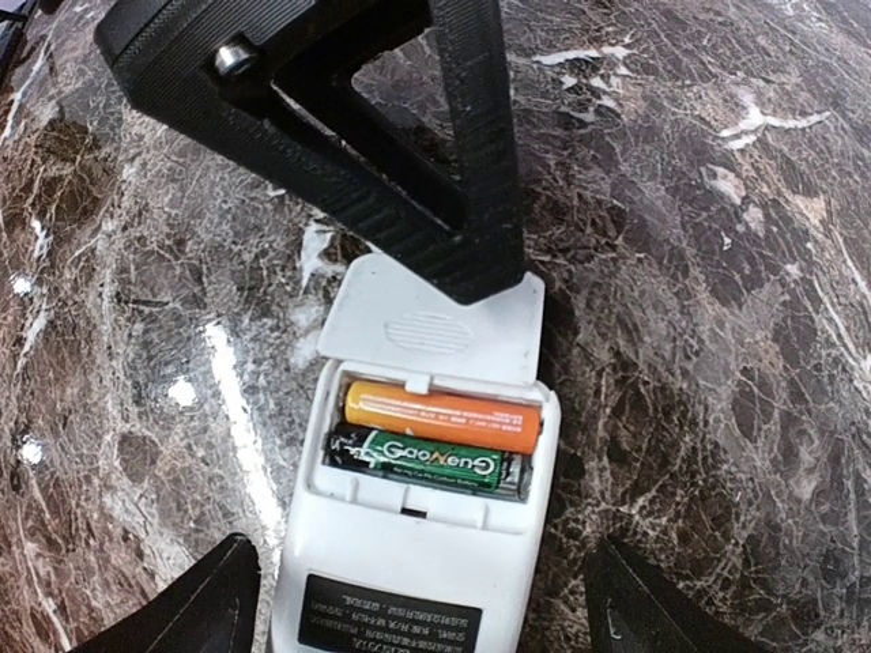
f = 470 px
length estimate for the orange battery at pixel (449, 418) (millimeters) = 42
